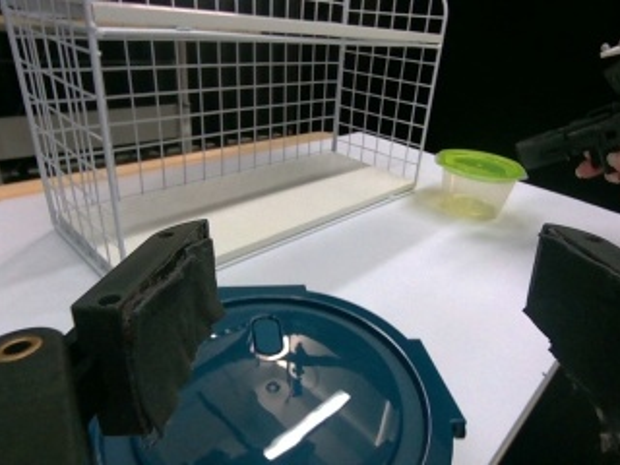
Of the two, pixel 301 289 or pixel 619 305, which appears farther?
pixel 301 289

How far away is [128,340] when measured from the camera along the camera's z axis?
0.228 feet

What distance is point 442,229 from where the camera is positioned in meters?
0.479

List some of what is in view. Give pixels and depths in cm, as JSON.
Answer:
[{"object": "tub", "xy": [479, 179], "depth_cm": 47.3}]

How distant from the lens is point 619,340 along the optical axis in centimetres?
7.1

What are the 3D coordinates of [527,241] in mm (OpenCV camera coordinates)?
(251, 10, 468)

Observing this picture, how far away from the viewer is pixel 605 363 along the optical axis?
0.074 m

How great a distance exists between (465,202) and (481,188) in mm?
27

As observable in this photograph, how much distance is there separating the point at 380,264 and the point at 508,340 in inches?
5.17

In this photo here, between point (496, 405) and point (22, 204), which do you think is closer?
point (496, 405)

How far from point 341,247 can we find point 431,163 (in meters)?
0.339

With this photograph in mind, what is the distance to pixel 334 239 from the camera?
0.438 metres

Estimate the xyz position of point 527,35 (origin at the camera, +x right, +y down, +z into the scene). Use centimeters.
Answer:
(57.1, -51.5, 106.3)

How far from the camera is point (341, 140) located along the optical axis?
29.86 inches

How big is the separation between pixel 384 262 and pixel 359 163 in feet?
0.822

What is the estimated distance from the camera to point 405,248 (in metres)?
0.433

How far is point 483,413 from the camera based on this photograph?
0.833 feet

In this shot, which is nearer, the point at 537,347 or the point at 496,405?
the point at 496,405
